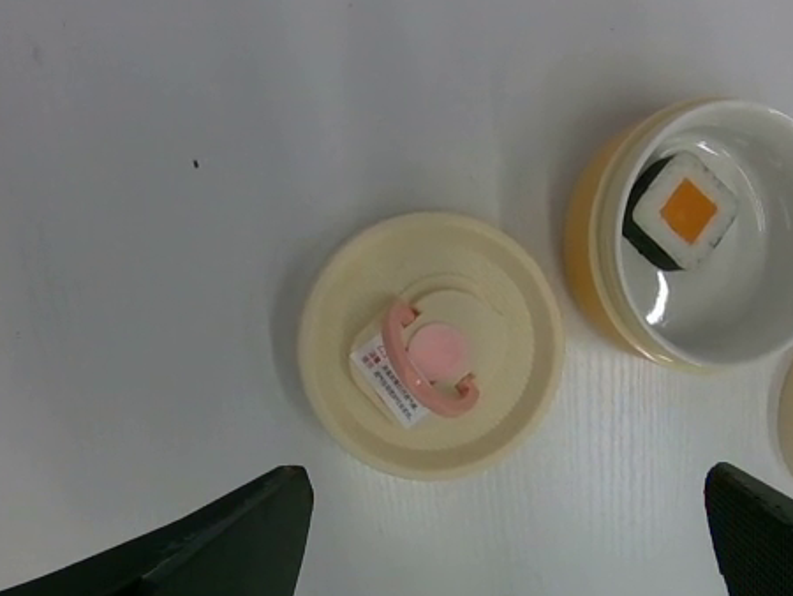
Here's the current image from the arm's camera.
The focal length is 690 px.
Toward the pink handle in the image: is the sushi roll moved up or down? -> Down.
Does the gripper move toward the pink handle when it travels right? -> Nope.
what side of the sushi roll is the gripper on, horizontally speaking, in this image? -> Left.
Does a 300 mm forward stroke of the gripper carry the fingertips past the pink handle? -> Yep.
